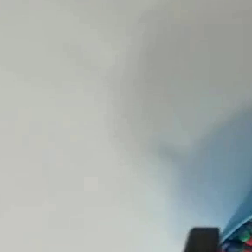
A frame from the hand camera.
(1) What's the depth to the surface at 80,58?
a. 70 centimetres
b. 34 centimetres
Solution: b
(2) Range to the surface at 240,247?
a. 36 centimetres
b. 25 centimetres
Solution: a
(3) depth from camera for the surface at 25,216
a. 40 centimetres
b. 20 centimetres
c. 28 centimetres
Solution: a
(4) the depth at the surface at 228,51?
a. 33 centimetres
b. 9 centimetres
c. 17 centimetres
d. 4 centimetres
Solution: a
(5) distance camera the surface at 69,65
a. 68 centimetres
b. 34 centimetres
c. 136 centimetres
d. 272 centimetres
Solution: b
